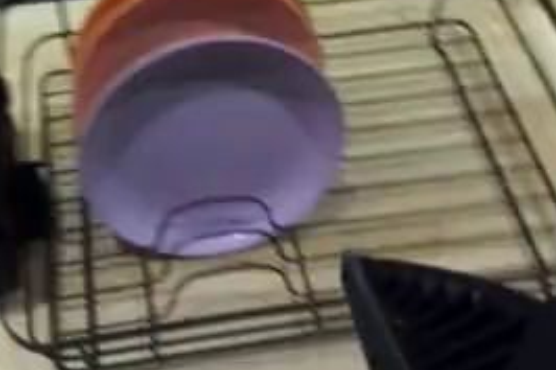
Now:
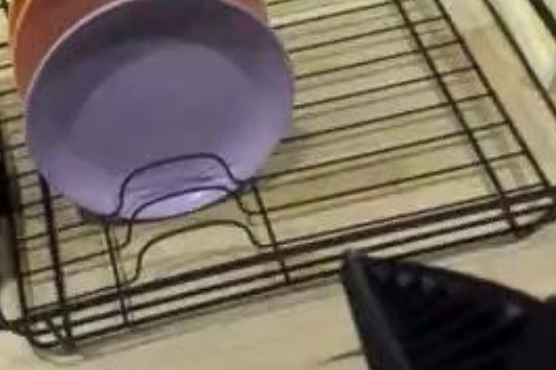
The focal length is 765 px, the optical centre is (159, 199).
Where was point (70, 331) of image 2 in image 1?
[97, 359]
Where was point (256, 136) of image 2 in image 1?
[301, 185]
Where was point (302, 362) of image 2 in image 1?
out of view
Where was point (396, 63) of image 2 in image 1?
[445, 127]
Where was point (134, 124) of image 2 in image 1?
[183, 162]
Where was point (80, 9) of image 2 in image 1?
[142, 45]
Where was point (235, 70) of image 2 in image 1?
[287, 118]
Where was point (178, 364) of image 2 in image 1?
out of view
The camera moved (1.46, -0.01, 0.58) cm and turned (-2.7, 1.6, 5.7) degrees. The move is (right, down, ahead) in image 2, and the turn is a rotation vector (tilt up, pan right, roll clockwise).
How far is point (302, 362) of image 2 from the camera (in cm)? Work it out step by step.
In image 1: out of view, so can't triangulate
Depth ≈ 49.3 cm
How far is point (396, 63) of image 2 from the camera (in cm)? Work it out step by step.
In image 1: (445, 127)
Lens distortion: small
With the camera's turn undone = (445, 127) rotated by (2.7, -1.6, -5.7) degrees = (412, 64)
Parallax in x = 412 − 396 = 16 px
Pixels from centre = 412 − 159 = 253 px
Depth = (focal length × move right − pixels from centre × move ahead) / parallax = (765 × 1.46 − 253 × 0.58) / 16 = (1116.9 − 146.74) / 16 = 970.16 / 16 = 60.6 cm
